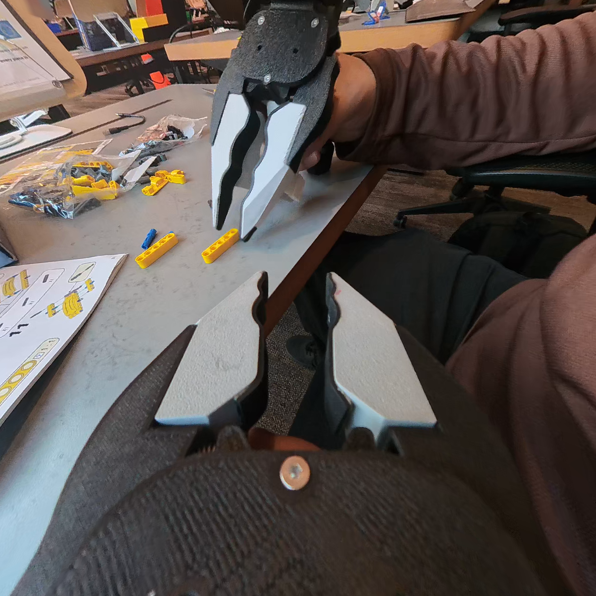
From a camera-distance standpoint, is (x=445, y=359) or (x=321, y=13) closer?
(x=321, y=13)

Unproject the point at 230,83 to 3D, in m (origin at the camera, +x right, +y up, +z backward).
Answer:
(-0.052, 0.165, -0.193)

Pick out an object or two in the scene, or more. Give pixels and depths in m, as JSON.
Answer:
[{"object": "table", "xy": [145, 309], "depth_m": 0.176}]

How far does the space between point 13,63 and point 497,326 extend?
29.92 inches

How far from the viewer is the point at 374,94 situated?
214 mm

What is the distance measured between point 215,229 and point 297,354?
630mm

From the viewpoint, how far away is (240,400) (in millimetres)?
68

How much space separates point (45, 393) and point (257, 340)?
145 mm

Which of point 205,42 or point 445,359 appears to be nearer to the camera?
point 445,359

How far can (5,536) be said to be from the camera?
0.334ft

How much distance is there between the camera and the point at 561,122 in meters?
0.219

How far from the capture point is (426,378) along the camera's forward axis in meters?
0.074

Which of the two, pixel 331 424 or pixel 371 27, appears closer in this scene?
pixel 331 424

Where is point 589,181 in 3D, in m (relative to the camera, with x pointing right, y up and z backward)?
(0.267, 0.106, -0.229)

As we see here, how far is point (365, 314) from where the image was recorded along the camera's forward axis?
9.9cm

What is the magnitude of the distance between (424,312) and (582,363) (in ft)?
0.462

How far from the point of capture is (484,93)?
220 mm

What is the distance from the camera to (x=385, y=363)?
0.078 m
